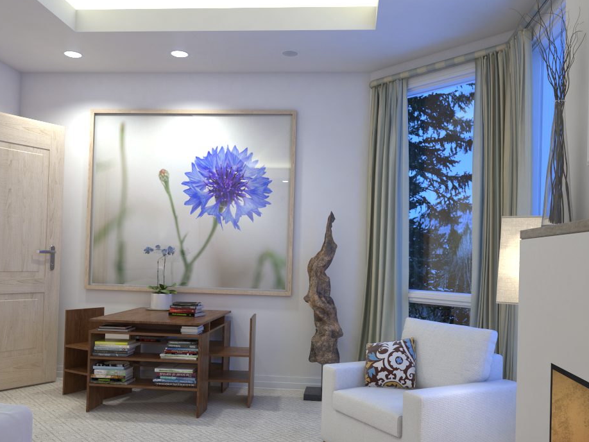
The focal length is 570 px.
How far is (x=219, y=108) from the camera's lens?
15.1 ft

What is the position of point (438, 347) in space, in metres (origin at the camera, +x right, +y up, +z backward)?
(0.75, -0.66, -2.91)

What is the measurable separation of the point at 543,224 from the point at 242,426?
243 centimetres

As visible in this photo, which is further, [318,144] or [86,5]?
[318,144]

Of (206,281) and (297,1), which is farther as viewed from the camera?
(206,281)

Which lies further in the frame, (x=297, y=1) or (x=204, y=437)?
(x=297, y=1)

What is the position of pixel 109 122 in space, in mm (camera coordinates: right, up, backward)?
(-1505, 796, -4680)

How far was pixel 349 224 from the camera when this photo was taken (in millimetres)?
4440

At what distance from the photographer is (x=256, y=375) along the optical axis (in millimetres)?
4428

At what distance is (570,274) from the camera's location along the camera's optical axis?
132 cm

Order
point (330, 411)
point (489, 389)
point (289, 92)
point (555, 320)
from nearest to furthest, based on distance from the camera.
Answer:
1. point (555, 320)
2. point (489, 389)
3. point (330, 411)
4. point (289, 92)

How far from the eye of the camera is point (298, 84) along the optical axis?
4558mm

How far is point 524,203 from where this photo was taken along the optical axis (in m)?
3.19

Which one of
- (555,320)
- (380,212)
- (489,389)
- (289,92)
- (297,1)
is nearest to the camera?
(555,320)

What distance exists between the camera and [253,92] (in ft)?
15.1

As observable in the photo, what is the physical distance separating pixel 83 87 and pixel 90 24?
97 cm

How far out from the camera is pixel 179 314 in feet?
13.0

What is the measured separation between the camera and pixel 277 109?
4561 millimetres

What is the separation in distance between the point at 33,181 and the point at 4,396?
1577mm

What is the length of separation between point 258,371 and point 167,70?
8.22 ft

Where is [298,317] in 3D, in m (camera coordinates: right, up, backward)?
(0.03, -0.76, -4.43)

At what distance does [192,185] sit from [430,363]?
8.12 ft

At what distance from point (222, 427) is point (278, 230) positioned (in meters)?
1.64
